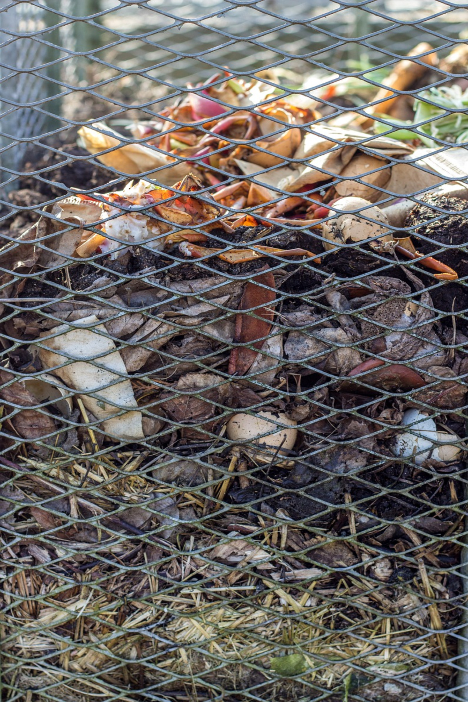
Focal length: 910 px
Please tell me the depth of the broken eggshell at pixel (264, 433) as seen from the camera. Give it in centimetres. Reply in plain English. -> In this image, the depth of the broken eggshell at pixel (264, 433) is roughly 58.6 centimeters.
How much distance lies between the surface at (50, 257) and the surface at (66, 507), point to point in centimetres? Reply in plain English. -> The surface at (50, 257) and the surface at (66, 507) sit about 16.4 centimeters from each other.
Distance between the broken eggshell at pixel (264, 433) and the surface at (353, 374) please
Give it in centimetres. Reply in plain English. -> The broken eggshell at pixel (264, 433) and the surface at (353, 374) sit about 6.8 centimeters from each other.
What's the range from the camera to the surface at (353, 374) in centimetres? Reply in plain English. -> In this image, the depth of the surface at (353, 374) is roughly 58.2 centimeters.
